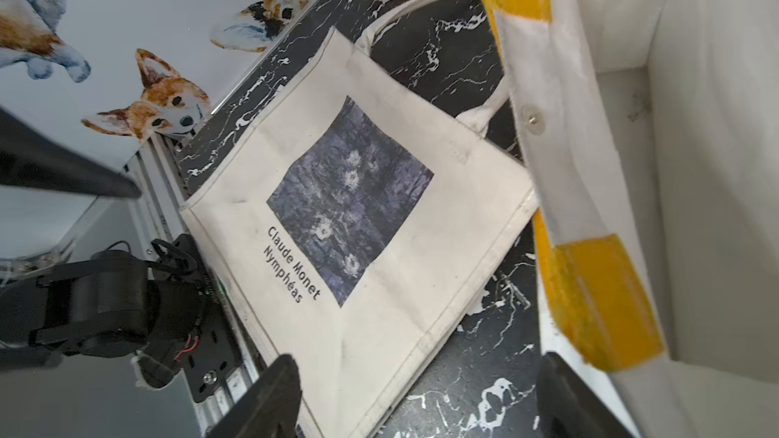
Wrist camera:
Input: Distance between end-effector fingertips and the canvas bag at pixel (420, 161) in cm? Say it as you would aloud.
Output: Twenty-six centimetres.
